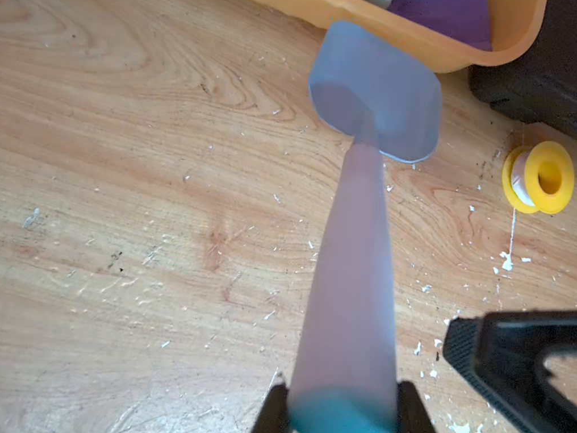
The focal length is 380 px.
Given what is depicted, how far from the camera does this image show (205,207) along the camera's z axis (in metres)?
0.267

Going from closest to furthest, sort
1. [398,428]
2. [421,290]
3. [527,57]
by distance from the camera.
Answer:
[398,428]
[527,57]
[421,290]

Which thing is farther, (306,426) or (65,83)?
(65,83)

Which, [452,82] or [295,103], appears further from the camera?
[452,82]

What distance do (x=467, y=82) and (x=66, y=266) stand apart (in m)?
0.319

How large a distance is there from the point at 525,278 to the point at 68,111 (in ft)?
1.205

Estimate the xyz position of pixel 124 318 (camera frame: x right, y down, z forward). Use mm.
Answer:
(-99, 58, 259)

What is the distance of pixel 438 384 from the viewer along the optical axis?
0.302 m

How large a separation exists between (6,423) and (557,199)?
0.406 meters

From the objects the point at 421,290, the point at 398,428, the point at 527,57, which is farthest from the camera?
the point at 421,290

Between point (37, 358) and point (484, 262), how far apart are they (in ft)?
1.048

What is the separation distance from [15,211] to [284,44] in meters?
0.194

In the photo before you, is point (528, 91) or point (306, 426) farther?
point (528, 91)

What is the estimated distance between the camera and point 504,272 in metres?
0.314

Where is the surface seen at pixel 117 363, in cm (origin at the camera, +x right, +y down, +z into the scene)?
(-10.2, 8.3, 25.9)

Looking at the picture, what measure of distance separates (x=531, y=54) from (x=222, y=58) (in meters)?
0.218

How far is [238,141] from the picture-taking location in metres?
0.270

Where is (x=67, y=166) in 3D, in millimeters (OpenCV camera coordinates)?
(-131, -30, 251)

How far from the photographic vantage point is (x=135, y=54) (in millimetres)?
257

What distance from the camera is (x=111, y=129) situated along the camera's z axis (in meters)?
0.255

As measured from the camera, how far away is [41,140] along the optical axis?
0.815 ft

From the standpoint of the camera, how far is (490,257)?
0.311 meters

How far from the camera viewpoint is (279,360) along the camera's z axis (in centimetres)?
27.8
